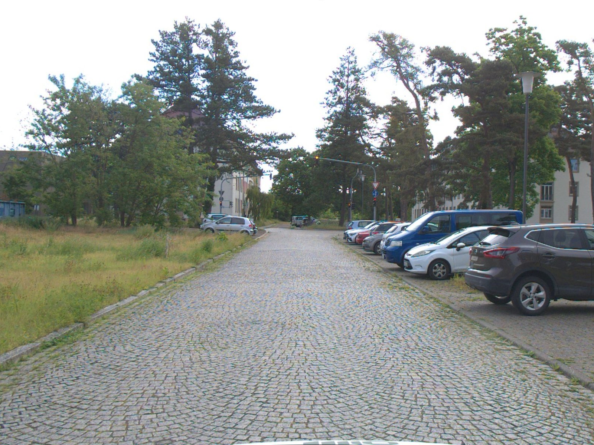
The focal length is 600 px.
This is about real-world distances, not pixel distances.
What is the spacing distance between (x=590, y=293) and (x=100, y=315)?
8362 mm

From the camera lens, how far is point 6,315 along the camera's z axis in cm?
848

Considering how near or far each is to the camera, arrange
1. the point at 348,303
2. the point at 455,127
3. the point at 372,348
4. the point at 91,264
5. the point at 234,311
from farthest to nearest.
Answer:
1. the point at 455,127
2. the point at 91,264
3. the point at 348,303
4. the point at 234,311
5. the point at 372,348

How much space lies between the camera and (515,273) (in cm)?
1050

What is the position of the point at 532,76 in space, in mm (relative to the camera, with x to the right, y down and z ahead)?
(6117, -3611, 15349)

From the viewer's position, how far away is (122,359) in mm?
6588

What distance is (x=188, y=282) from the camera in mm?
15099

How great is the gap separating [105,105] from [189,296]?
3040 centimetres

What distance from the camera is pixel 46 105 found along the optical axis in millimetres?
39026

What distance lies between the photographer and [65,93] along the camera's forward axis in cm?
4164

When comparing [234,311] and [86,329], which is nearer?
[86,329]

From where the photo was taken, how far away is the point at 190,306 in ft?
34.8

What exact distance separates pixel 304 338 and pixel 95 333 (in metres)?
2.91

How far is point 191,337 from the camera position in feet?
26.0

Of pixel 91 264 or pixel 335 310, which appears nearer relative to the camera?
pixel 335 310

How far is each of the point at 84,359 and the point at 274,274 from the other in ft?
32.5

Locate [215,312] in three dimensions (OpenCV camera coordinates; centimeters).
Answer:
(-133, 141, 985)

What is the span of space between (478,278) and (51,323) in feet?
24.0

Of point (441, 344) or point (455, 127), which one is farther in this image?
point (455, 127)

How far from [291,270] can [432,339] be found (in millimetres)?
10166

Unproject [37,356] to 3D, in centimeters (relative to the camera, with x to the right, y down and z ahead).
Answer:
(-295, 146, 695)

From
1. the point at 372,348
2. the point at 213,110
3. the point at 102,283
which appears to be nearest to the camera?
the point at 372,348

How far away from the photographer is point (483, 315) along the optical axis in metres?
10.4
